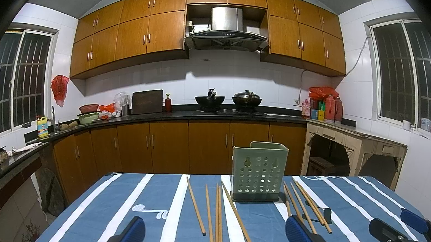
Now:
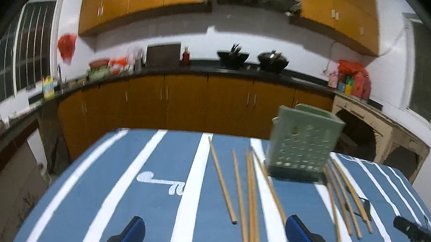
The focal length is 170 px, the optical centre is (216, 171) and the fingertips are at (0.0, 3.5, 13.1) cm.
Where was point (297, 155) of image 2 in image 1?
[254, 182]
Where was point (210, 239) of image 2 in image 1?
out of view
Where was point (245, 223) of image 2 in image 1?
[212, 234]
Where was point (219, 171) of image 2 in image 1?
[194, 201]
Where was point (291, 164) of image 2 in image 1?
[250, 190]
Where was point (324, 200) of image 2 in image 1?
[282, 214]
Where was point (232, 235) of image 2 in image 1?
out of view
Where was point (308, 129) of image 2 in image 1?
[258, 160]
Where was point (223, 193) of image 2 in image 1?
[197, 215]
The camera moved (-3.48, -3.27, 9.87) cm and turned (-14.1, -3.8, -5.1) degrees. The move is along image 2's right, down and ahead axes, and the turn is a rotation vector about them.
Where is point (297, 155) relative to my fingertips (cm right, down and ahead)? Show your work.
Match in image 1: (254, 182)
Lens distortion: too large to triangulate
Depth by eye: about 29.9 cm
Right of the camera: about 15.6 cm
Down from the camera: about -3.0 cm
Offset = (right, down, depth) - fingertips = (15.6, -3.0, 29.9) - (0.0, 3.5, 13.1) = (15.6, -6.5, 16.8) cm
Would closing now pinch that exact spot? no
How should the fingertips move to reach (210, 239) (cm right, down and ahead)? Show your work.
Match in image 1: out of view, so can't triangulate
Depth by eye: about 21.1 cm
Right of the camera: about -0.8 cm
Down from the camera: about 9.0 cm
Offset = (right, down, depth) - fingertips = (-0.8, 9.0, 21.1) - (0.0, 3.5, 13.1) = (-0.8, 5.5, 8.0) cm
Would closing now pinch that exact spot? no
